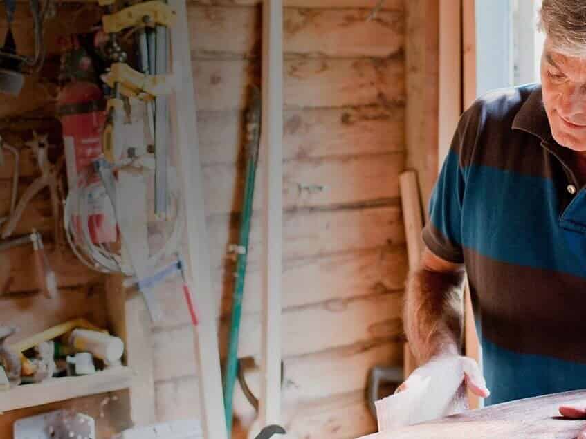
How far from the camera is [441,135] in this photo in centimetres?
207

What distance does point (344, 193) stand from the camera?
211 cm

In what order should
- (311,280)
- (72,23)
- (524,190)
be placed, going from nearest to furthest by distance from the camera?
(524,190), (72,23), (311,280)

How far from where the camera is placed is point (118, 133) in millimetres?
1746

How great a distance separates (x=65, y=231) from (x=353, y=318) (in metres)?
0.79

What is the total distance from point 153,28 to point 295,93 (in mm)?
405

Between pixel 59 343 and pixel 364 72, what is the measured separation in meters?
0.97

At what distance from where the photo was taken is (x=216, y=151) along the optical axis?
1.95 metres

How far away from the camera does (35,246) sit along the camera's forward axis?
181cm

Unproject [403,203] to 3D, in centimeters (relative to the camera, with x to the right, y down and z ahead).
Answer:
(29, -4, 216)

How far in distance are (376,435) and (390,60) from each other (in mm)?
1346

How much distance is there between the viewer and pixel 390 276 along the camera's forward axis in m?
2.22

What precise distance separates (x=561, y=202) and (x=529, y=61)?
2.89ft

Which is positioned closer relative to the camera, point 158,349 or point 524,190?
point 524,190

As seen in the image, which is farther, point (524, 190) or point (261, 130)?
point (261, 130)

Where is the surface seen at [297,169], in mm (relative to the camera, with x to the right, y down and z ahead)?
(12, -124, 2039)

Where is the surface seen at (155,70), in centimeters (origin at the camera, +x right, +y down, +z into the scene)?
(-28, -31, 175)

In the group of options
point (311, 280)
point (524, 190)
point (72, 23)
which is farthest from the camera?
point (311, 280)

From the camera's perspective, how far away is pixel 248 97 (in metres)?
1.95

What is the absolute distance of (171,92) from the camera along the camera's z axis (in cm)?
179

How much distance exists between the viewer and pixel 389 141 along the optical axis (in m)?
2.15

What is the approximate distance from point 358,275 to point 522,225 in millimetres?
988

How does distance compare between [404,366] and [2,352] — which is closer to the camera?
[2,352]
